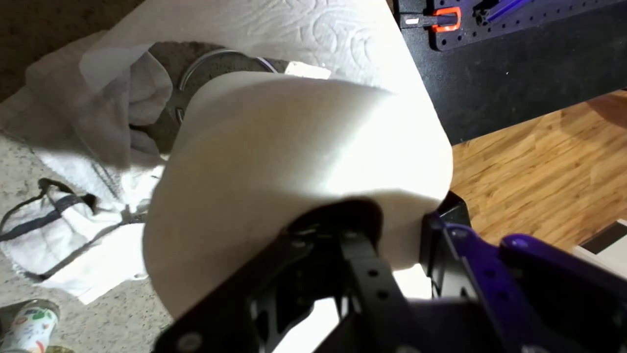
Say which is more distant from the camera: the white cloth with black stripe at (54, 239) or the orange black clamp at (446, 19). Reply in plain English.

The orange black clamp is more distant.

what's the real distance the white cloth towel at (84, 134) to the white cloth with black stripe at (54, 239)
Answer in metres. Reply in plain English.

Best guess: 0.121 meters.

